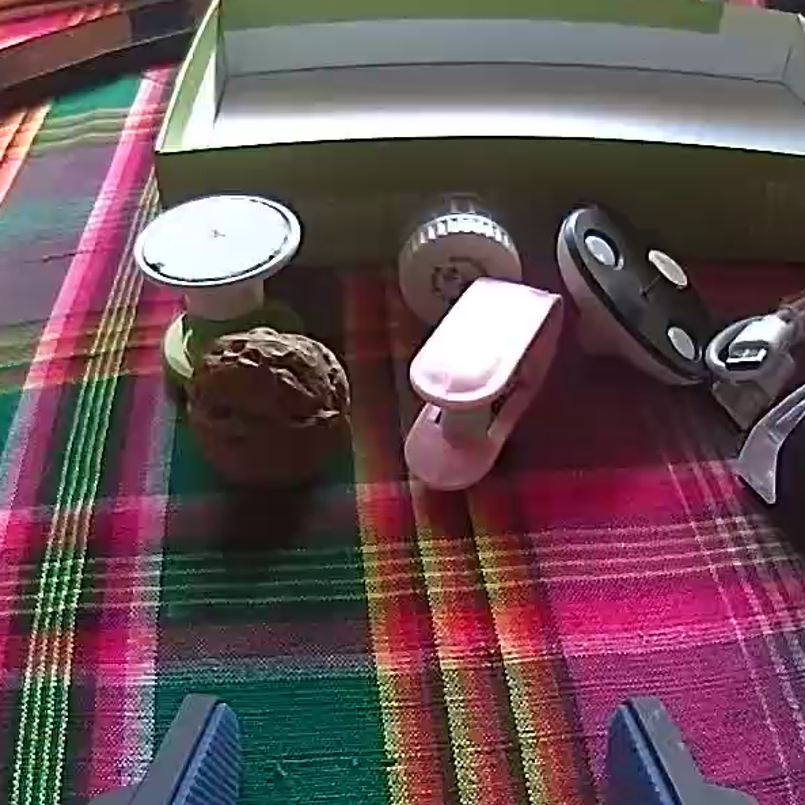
Input: If you traced a finger across the picture starting from its right side, would it hit the brown wrinkled walnut at pixel (266,398) after the phone at pixel (137,37)?
Output: no
Input: Horizontally speaking, is the brown wrinkled walnut at pixel (266,398) between the phone at pixel (137,37) and the left edge of the image?
Output: no
Input: Would the part of the green box at pixel (627,67) be in the half of this photo touching the neighbouring image if the neighbour went on the left?
Output: no
